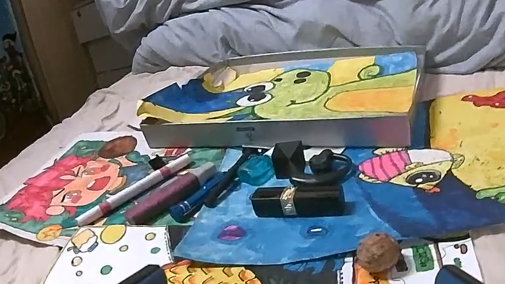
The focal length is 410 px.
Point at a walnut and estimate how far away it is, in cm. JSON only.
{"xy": [377, 253], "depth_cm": 25.8}
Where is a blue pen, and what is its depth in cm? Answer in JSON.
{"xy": [185, 208], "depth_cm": 37.6}
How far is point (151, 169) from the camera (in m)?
0.474
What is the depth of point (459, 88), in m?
0.504
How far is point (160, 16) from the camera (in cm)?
83.7
